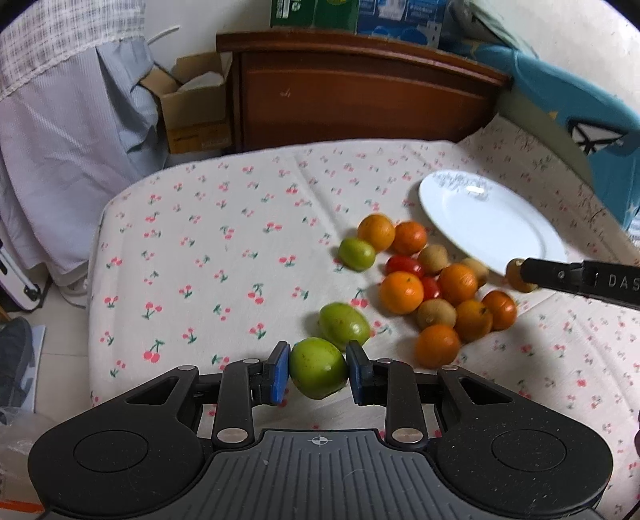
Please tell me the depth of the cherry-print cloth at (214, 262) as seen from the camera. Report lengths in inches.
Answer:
Somewhere near 9 inches.
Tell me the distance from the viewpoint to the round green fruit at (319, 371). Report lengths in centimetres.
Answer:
Approximately 13 centimetres.
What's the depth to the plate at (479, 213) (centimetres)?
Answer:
Close to 32 centimetres.
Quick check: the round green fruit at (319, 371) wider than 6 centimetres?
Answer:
No
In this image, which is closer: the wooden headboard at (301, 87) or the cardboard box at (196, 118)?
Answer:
The wooden headboard.
